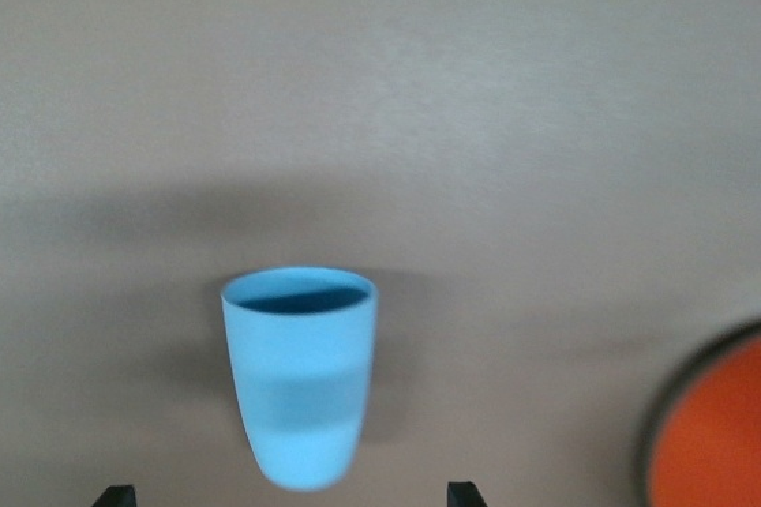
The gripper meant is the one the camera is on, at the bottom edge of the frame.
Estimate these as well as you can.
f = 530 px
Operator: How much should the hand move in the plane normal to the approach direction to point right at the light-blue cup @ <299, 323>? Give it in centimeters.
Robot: left by 0.1 / up by 4.3
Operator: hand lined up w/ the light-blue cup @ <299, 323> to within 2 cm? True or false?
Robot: false
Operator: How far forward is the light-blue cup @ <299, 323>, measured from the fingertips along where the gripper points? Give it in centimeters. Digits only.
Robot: 6.7
